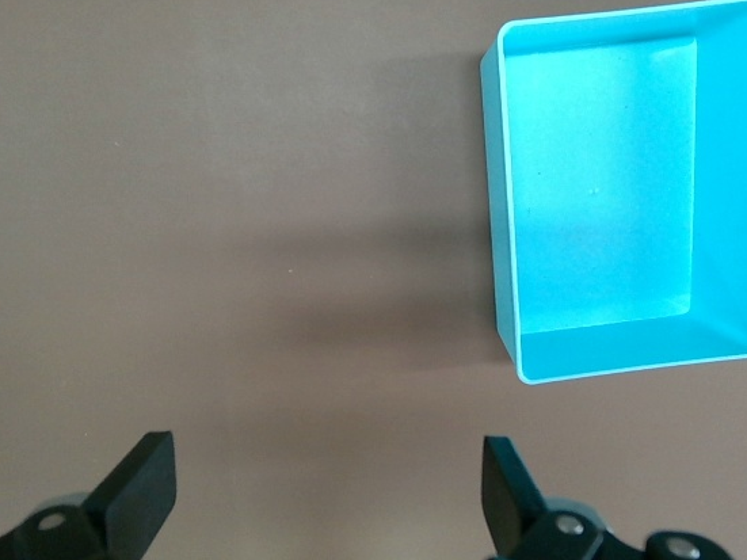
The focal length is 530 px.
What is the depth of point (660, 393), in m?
0.61
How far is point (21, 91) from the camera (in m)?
0.52
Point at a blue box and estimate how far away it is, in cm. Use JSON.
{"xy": [633, 120], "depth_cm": 54.6}
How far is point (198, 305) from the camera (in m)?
0.57
